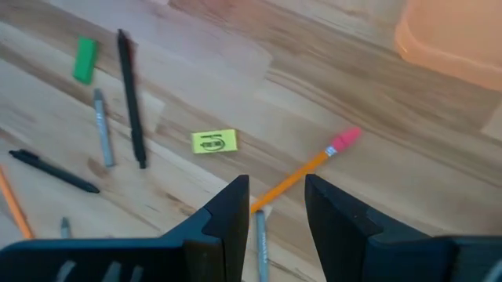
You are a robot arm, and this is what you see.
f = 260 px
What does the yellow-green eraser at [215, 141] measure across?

About 2.0cm, judging by the image.

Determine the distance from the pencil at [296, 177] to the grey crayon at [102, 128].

About 21.9cm, straight-line.

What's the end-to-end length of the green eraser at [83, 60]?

It's 4.8cm long.

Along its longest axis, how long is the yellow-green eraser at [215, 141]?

close to 4.7cm

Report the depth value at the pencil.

About 23.0cm from the camera.

